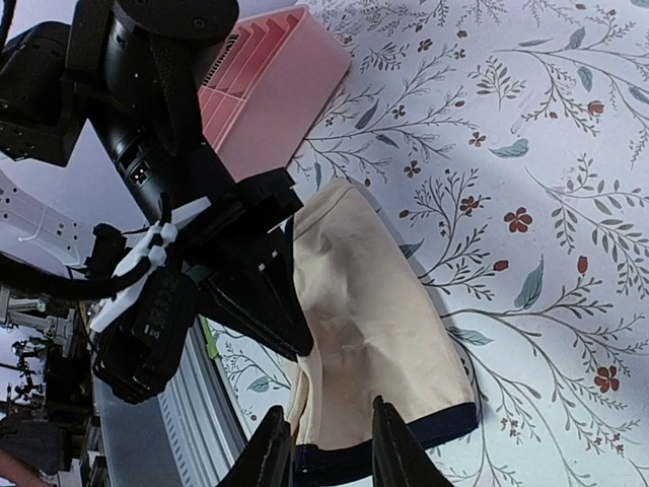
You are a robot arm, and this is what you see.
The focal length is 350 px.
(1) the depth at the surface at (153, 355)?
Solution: Along the camera's viewing axis, the surface at (153, 355) is 10.1 cm out.
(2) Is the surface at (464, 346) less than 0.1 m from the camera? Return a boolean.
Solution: False
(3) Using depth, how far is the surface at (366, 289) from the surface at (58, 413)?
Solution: The distance of the surface at (366, 289) from the surface at (58, 413) is about 346.2 cm.
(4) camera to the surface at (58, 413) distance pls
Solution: The depth of the surface at (58, 413) is 218.3 cm.
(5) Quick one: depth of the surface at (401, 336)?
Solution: Seen from the camera, the surface at (401, 336) lies at a depth of 20.7 cm.
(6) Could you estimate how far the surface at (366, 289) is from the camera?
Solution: The range from the camera to the surface at (366, 289) is 23.4 cm.
